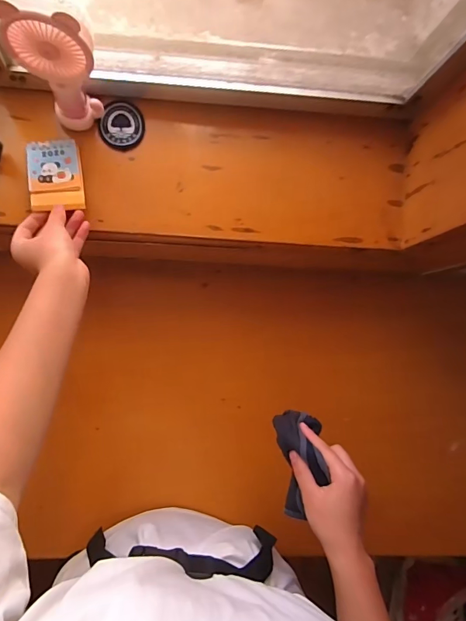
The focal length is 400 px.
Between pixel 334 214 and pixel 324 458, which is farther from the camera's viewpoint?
pixel 334 214

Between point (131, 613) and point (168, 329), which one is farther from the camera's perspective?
point (168, 329)

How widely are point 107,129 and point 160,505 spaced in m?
0.571

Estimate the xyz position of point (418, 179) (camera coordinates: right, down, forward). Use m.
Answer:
(0.234, -0.161, 0.575)

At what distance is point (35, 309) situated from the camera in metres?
0.372

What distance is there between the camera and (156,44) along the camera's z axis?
0.558 metres

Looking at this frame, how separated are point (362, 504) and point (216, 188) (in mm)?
431

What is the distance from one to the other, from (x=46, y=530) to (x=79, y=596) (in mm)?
392

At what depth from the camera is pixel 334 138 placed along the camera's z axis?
1.954ft

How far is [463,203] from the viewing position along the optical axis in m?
0.492

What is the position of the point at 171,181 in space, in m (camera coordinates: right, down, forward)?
(-0.085, -0.162, 0.545)

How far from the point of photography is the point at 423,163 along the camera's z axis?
1.867 feet

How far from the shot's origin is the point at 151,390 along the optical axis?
0.649 metres

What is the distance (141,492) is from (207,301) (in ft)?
1.129

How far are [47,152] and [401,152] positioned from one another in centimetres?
46.4

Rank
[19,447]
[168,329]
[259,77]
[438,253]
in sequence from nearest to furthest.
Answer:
[19,447]
[259,77]
[168,329]
[438,253]

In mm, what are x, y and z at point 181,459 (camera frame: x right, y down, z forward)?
(-91, 262, 650)

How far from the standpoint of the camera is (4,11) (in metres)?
0.360

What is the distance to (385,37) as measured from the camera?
655 millimetres

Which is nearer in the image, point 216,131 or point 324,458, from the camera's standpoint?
point 324,458

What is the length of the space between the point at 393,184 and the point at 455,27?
0.165 meters

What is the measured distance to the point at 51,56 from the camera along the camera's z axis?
1.334 feet

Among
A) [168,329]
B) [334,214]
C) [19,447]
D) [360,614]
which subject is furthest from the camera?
[168,329]
